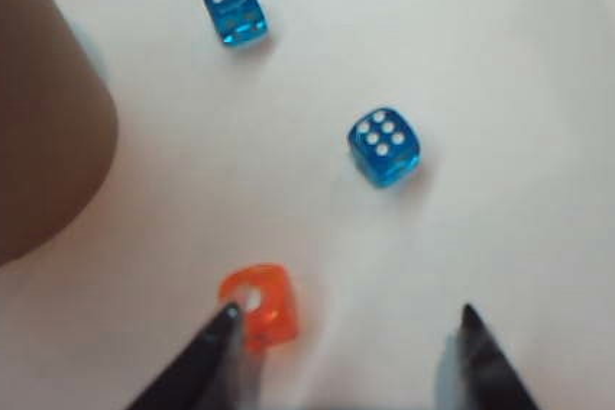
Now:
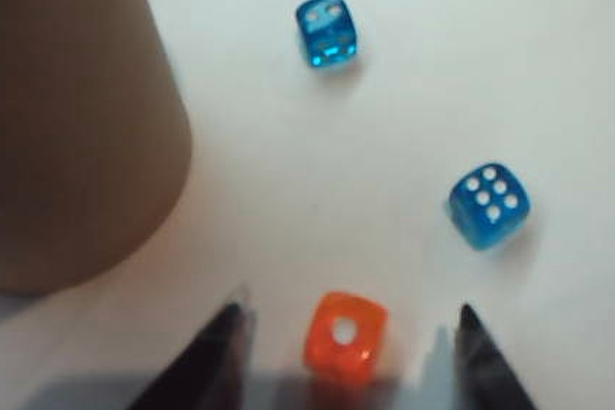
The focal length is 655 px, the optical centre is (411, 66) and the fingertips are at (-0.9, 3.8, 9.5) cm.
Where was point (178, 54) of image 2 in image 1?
[103, 47]
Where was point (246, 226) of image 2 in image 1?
[169, 194]
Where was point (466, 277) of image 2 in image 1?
[370, 214]
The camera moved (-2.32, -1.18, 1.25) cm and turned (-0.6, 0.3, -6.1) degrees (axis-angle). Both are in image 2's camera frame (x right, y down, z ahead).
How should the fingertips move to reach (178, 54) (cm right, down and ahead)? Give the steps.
In image 1: (103, 47)
Lens distortion: small
Corrected for the turn = (103, 47) rotated by (0.6, -0.3, 6.1) degrees = (103, 7)
Parallax in x = 103 - 178 = -75 px
Pixels from centre = 103 - 411 = -308 px
Depth = (focal length * move right - pixels from centre * move ahead) / parallax = (655 * (-2.32) - (-308) * 1.25) / (-75) = (-1519.6 - (-385)) / (-75) = -1134.6 / (-75) = 15.1 cm
Right of the camera = (x - centre x) * depth / focal length = (178 - 411) * 15.1 / 655 = -5.4 cm
Down from the camera = (y - centre y) * depth / focal length = (54 - 66) * 15.1 / 655 = -0.3 cm
Offset = (right, down, depth) - fingertips = (-5.4, -0.3, 15.1) - (-0.9, 3.8, 9.5) = (-4.5, -4.1, 5.6) cm
Would the fingertips close on that exact spot? no
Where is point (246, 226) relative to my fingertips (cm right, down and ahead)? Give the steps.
In image 1: (169, 194)
Lens distortion: small
Corrected for the turn = (169, 194) rotated by (0.6, -0.3, 6.1) degrees = (154, 161)
Parallax in x = 154 - 246 = -92 px
Pixels from centre = 154 - 411 = -257 px
Depth = (focal length * move right - pixels from centre * move ahead) / parallax = (655 * (-2.32) - (-257) * 1.25) / (-92) = (-1519.6 - (-321.25)) / (-92) = -1198.35 / (-92) = 13.0 cm
Right of the camera = (x - centre x) * depth / focal length = (246 - 411) * 13.0 / 655 = -3.3 cm
Down from the camera = (y - centre y) * depth / focal length = (226 - 66) * 13.0 / 655 = 3.2 cm
Offset = (right, down, depth) - fingertips = (-3.3, 3.2, 13.0) - (-0.9, 3.8, 9.5) = (-2.4, -0.6, 3.5) cm
Would the fingertips close on that exact spot? no
